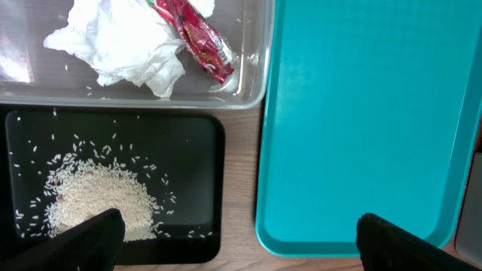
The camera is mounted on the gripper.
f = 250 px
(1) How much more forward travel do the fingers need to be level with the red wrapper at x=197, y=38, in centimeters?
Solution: 21.0 cm
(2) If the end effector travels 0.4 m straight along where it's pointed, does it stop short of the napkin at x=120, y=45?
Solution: no
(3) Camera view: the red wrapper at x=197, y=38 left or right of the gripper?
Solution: left
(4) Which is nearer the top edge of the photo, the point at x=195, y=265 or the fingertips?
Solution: the fingertips
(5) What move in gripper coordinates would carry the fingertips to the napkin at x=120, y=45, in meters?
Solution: 0.119 m left, 0.047 m up, 0.184 m forward
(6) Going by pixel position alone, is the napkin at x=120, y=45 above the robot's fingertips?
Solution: yes
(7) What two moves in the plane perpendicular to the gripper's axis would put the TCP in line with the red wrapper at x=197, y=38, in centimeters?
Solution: 4.7 cm left, 5.2 cm up
